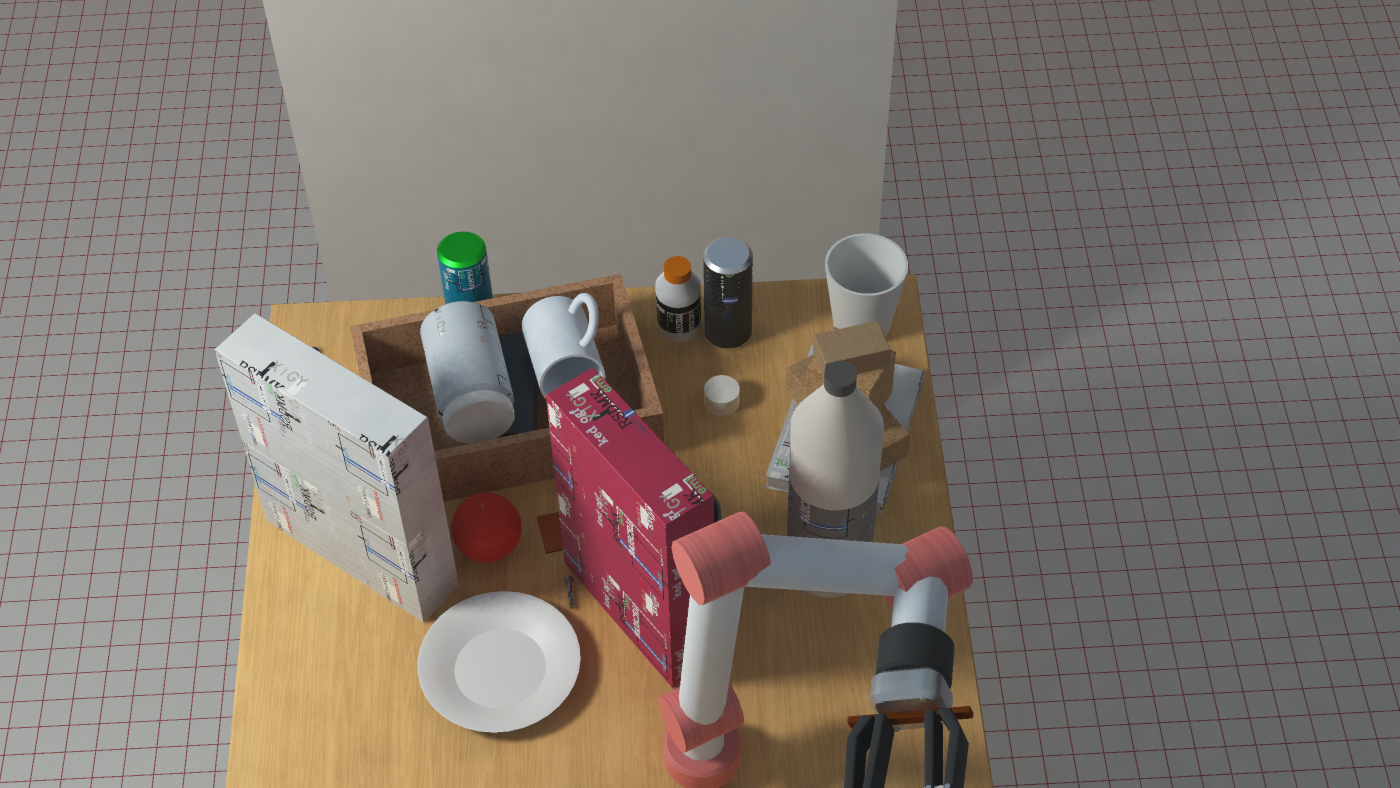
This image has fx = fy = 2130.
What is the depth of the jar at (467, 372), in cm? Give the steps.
True span ≈ 15.3 cm
Edges: (452, 302), (483, 440)
Span in the image = sqrt((483 - 452)^2 + (440 - 302)^2) = 141 px
Distance from the camera = focal length * true span / span in the image = 2130 * 15.3 / 141 = 231.1 cm
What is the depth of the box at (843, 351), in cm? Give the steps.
True span ≈ 7.5 cm
Edges: (815, 358), (886, 342)
Span in the image = sqrt((886 - 815)^2 + (358 - 342)^2) = 73 px
Distance from the camera = focal length * true span / span in the image = 2130 * 7.5 / 73 = 218.8 cm
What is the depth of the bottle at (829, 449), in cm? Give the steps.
True span ≈ 8.5 cm
Edges: (790, 447), (881, 453)
Span in the image = sqrt((881 - 790)^2 + (453 - 447)^2) = 91 px
Distance from the camera = focal length * true span / span in the image = 2130 * 8.5 / 91 = 199.0 cm
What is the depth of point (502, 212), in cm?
282.9
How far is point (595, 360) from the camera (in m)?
2.222
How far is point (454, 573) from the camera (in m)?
2.166
